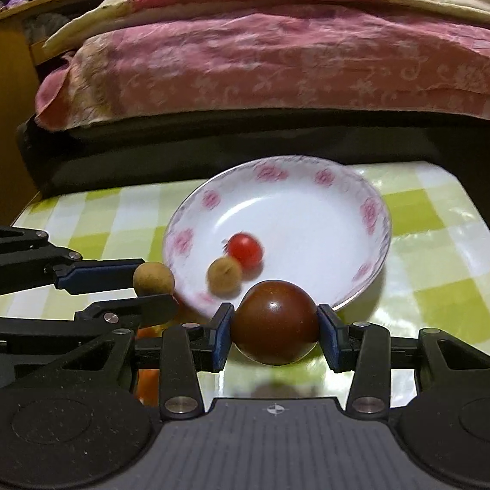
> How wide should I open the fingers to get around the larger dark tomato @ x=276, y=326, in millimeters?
Around 36 mm.
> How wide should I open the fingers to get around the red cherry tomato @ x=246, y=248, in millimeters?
Around 21 mm.
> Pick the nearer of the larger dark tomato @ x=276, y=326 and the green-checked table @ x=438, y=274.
The larger dark tomato.
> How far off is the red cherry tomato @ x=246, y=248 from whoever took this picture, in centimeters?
Around 23.9 cm.
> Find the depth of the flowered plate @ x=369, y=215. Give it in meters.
Around 0.251 m.
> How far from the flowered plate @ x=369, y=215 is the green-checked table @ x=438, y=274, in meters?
Around 0.075 m.
